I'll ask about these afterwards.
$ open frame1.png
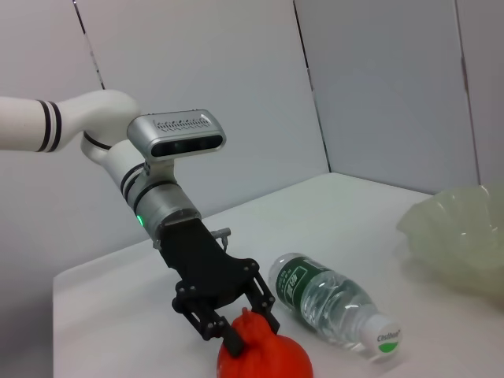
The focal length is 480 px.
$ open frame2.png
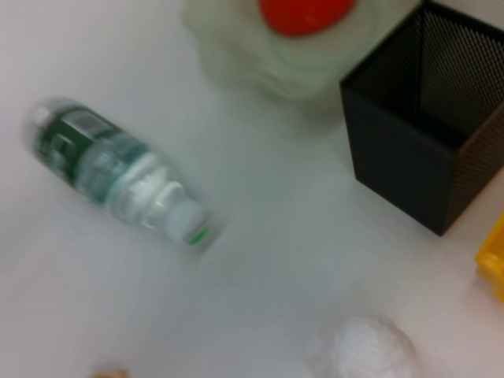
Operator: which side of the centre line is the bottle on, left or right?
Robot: left
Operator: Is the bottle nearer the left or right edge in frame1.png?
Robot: right
